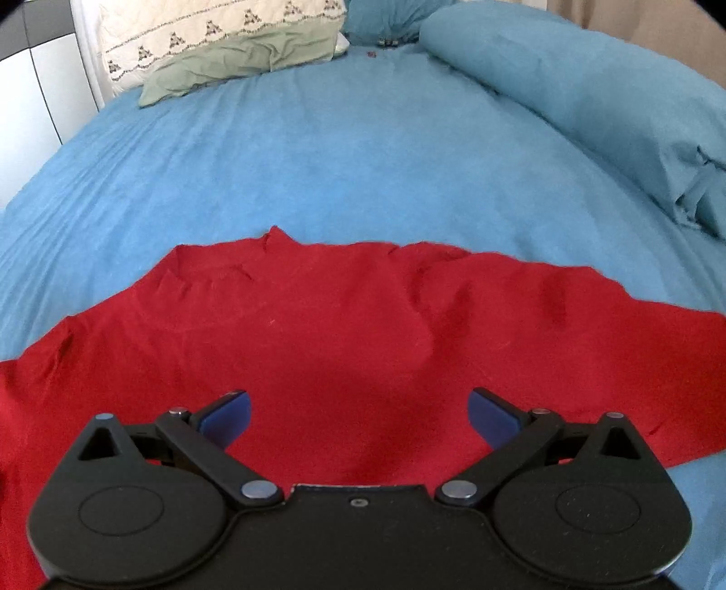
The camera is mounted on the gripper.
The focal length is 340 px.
[INFO] camera-nearest of the blue bed sheet @ (317, 159) and point (324, 340): point (324, 340)
[INFO] red knit garment position in the image: (341, 317)
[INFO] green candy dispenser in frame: no
[INFO] point (590, 120) depth estimate: 320 mm
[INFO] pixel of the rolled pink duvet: not in this picture
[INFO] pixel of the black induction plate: no black induction plate in this image
